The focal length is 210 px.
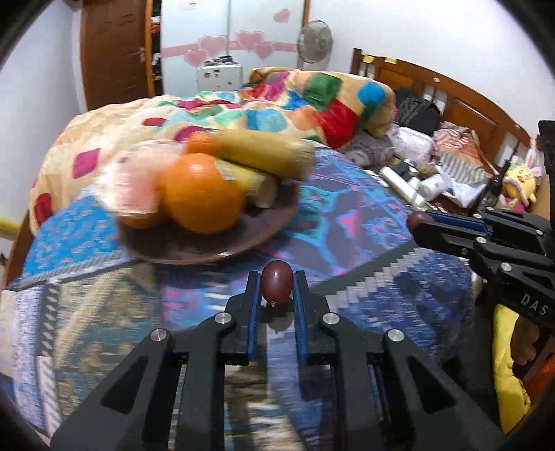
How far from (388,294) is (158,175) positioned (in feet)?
0.67

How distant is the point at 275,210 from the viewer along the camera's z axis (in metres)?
0.19

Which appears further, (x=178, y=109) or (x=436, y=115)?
(x=436, y=115)

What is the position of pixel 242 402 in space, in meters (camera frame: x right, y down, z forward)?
(-0.020, 0.101, 0.087)

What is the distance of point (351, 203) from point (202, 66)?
5.654 feet

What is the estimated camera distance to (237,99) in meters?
0.87

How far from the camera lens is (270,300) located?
4.45 inches

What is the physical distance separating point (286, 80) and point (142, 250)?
2.716 feet

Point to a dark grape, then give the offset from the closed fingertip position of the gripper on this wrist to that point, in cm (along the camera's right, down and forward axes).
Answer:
(276,284), offset (0.0, -0.2, -1.7)

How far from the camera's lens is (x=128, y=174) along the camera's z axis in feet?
0.41

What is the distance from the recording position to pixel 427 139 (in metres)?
0.69

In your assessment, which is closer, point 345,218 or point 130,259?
point 130,259

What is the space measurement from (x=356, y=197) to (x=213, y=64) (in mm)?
1760

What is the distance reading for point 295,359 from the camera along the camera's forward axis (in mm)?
110

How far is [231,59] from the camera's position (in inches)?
52.90

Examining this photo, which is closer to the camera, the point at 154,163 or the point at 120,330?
the point at 120,330

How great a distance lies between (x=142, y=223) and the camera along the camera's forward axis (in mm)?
160

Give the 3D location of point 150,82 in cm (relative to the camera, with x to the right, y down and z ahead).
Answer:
(-111.6, -123.1, 129.8)
